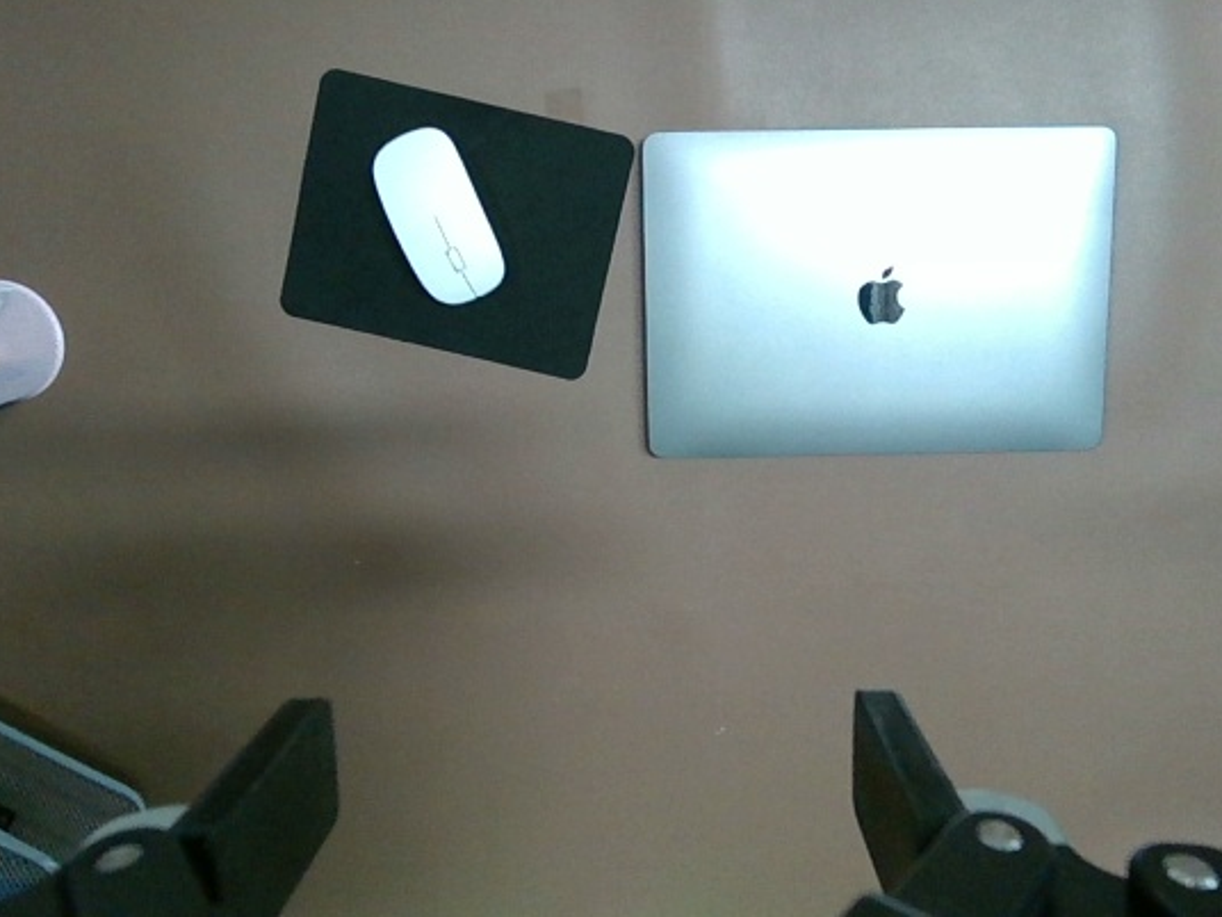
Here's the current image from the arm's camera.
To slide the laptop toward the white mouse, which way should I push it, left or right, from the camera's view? left
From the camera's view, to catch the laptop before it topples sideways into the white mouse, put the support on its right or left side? left
